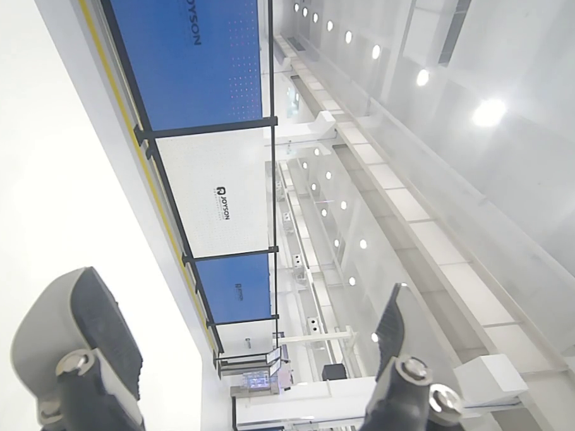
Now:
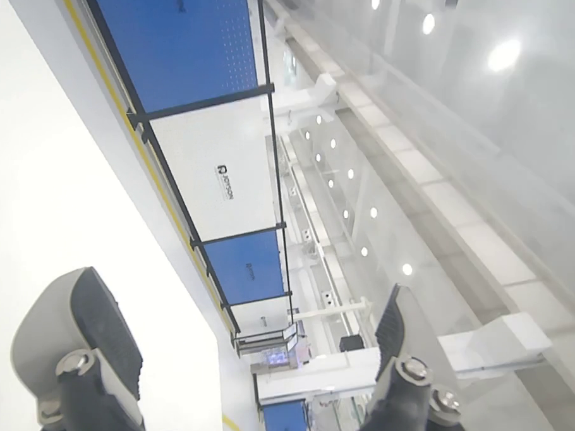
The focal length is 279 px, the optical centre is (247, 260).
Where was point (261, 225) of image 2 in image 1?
[254, 247]
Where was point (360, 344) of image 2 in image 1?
[343, 374]
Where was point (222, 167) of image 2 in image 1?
[221, 189]
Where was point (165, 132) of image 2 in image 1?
[169, 151]
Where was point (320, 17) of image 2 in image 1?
[324, 60]
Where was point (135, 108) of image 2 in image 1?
[142, 125]
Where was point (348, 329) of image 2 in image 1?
[331, 357]
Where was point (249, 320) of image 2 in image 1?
[233, 340]
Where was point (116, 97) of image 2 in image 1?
[125, 112]
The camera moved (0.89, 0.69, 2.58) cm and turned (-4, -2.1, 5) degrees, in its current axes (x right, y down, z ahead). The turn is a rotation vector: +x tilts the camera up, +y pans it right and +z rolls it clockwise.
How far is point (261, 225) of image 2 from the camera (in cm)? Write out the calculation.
Same point in image 1: (254, 247)
Lens distortion: small
With the camera's turn undone = (254, 247) rotated by (4, 2.1, -5) degrees = (262, 226)
Disparity in x = 262 - 261 = 1 px, too small to triangulate
Depth ≈ 222.9 cm
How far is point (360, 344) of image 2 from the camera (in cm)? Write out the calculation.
Same point in image 1: (343, 374)
Lens distortion: small
With the camera's turn undone = (343, 374) rotated by (4, 2.1, -5) degrees = (361, 344)
Disparity in x = 361 - 360 = 1 px, too small to triangulate
Depth ≈ 383.3 cm
